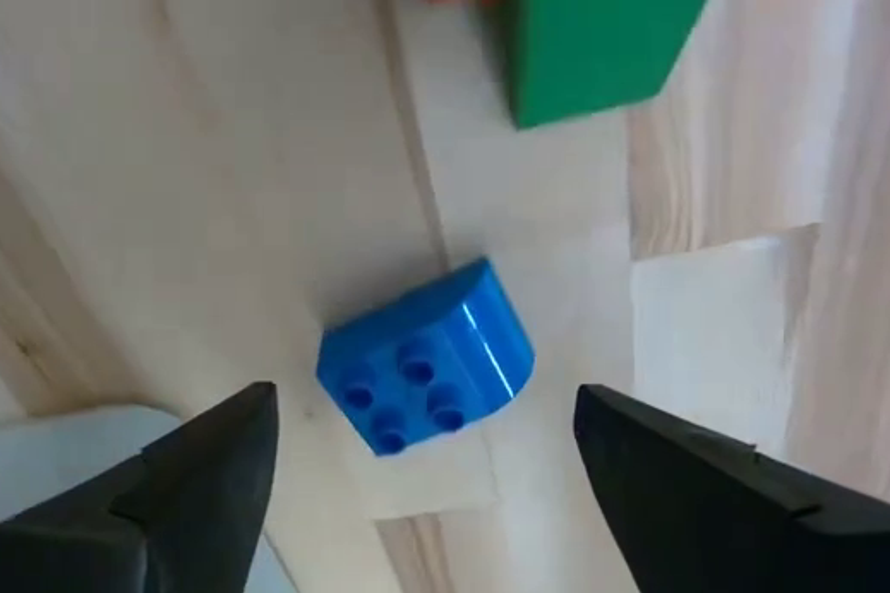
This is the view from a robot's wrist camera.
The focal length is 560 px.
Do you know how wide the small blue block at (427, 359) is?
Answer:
0.049 meters.
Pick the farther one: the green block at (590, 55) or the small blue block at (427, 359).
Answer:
The small blue block.
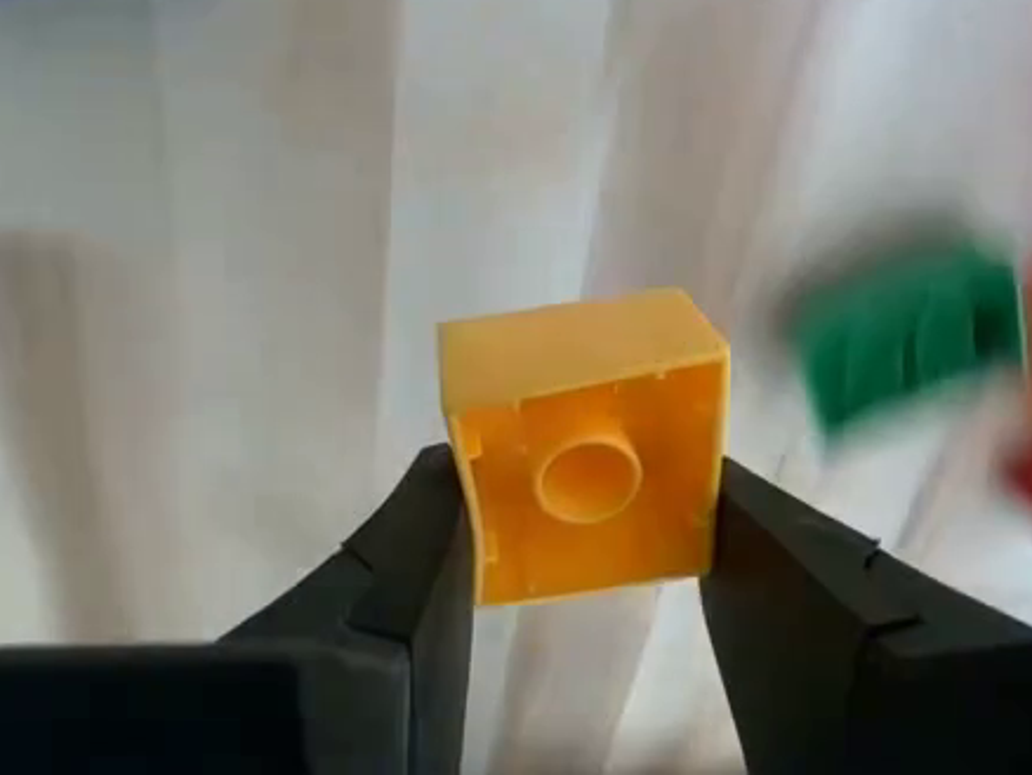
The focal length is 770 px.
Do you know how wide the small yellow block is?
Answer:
0.031 meters.
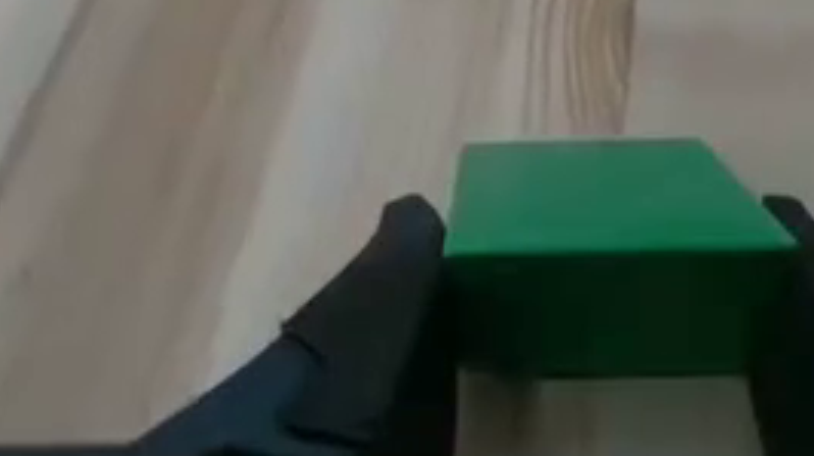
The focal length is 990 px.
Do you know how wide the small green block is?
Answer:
0.031 meters.
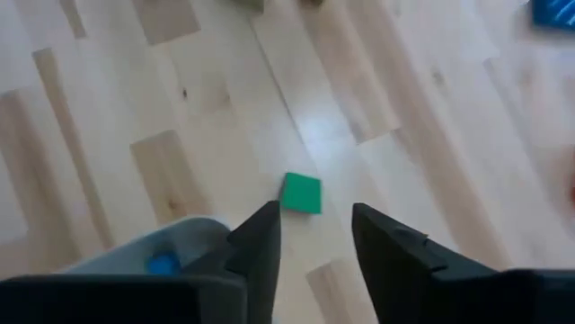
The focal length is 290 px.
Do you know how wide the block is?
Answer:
0.034 meters.
